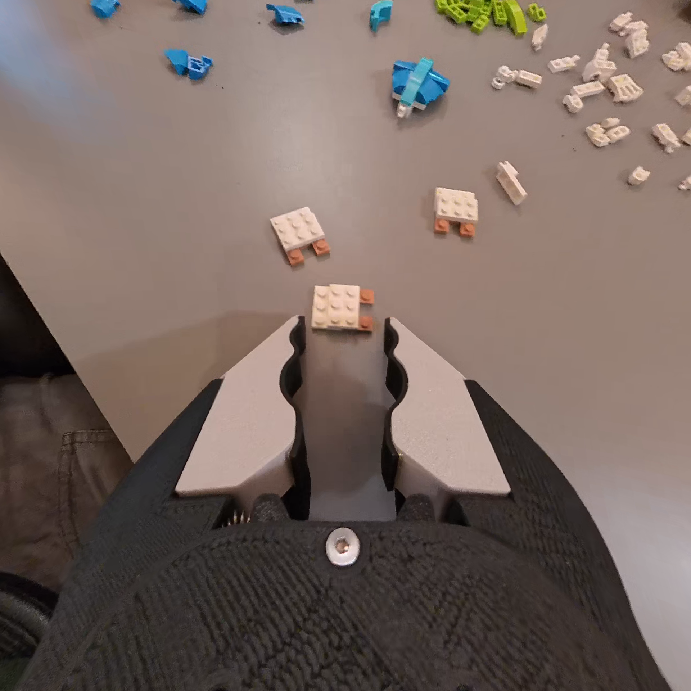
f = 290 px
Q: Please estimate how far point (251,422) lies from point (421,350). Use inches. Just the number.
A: 2.5
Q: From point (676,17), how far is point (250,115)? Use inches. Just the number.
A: 15.3
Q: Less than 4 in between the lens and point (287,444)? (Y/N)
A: Y
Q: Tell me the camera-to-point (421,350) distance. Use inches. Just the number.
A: 4.3
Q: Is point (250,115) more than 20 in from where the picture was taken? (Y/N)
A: N
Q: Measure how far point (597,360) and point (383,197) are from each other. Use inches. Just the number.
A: 6.1
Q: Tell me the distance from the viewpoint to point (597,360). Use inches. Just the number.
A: 6.3
